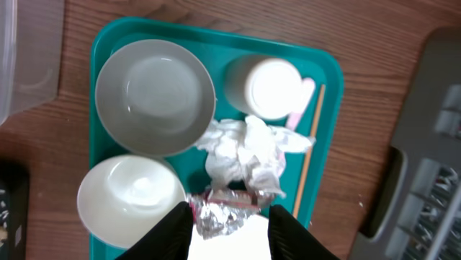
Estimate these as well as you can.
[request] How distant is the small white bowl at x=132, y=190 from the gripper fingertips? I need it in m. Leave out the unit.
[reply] 0.252
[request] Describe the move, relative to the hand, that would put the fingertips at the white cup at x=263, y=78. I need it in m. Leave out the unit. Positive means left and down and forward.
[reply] (-0.030, -0.021, 0.143)
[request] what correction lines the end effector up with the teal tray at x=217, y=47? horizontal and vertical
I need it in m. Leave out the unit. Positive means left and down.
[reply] (0.016, -0.038)
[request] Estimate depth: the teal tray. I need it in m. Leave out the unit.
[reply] 0.281
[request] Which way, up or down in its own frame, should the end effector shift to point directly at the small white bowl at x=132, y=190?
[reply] down
